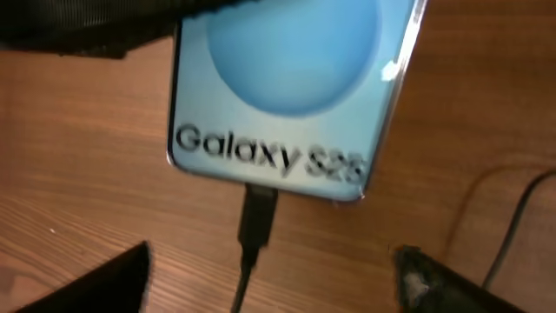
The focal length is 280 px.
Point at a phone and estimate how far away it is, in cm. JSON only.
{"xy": [290, 65], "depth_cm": 8.0}
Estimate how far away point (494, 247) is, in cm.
23.0
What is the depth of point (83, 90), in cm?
39.6
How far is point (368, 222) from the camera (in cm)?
26.2
